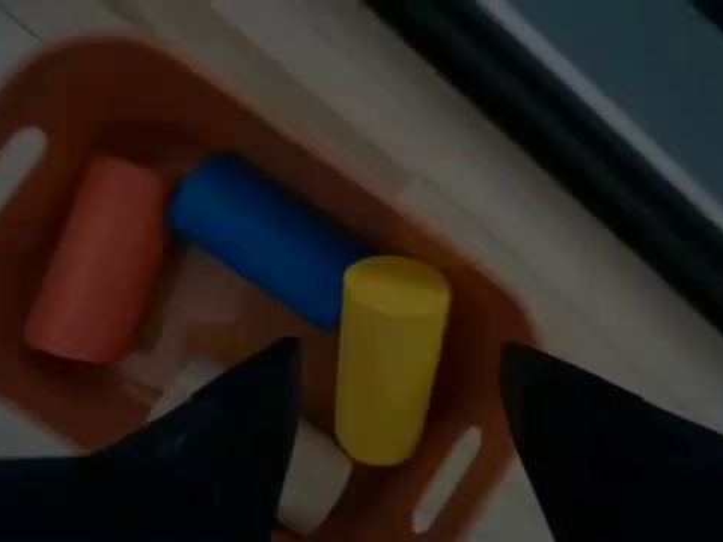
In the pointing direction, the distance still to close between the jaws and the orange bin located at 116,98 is 49 millimeters.
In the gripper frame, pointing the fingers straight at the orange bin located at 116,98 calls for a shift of 79 millimeters left and 54 millimeters up.
